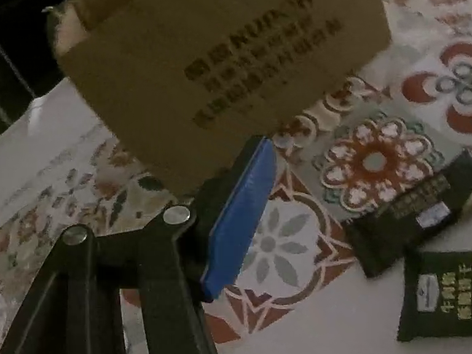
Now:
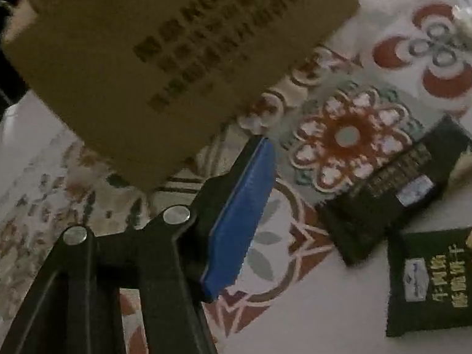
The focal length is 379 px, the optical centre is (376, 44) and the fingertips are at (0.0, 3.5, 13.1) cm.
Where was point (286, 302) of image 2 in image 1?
[309, 306]
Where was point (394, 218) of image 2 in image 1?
[412, 238]
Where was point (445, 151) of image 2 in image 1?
[462, 182]
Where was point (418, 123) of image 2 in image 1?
[440, 155]
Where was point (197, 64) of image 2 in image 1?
[240, 86]
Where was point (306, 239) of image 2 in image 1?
[331, 251]
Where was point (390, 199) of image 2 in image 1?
[410, 221]
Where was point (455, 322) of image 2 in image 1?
[460, 332]
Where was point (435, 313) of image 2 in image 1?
[442, 323]
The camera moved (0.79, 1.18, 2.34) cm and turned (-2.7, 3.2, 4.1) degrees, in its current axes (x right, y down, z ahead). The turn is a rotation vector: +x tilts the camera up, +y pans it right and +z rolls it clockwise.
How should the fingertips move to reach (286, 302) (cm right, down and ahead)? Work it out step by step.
Same point in image 1: (309, 306)
Lens distortion: too large to triangulate
Estimated depth ≈ 15.4 cm
Right of the camera ≈ -4.5 cm
Down from the camera ≈ 13.0 cm
Offset = (right, down, depth) - fingertips = (-4.5, 13.0, 15.4) - (0.0, 3.5, 13.1) = (-4.5, 9.5, 2.3) cm
Between the fingers? no
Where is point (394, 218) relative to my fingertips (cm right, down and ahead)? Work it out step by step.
Same point in image 1: (412, 238)
Lens distortion: too large to triangulate
Estimated depth ≈ 16.9 cm
Right of the camera ≈ 0.8 cm
Down from the camera ≈ 8.4 cm
Offset = (right, down, depth) - fingertips = (0.8, 8.4, 16.9) - (0.0, 3.5, 13.1) = (0.8, 4.9, 3.8) cm
Between the fingers? no
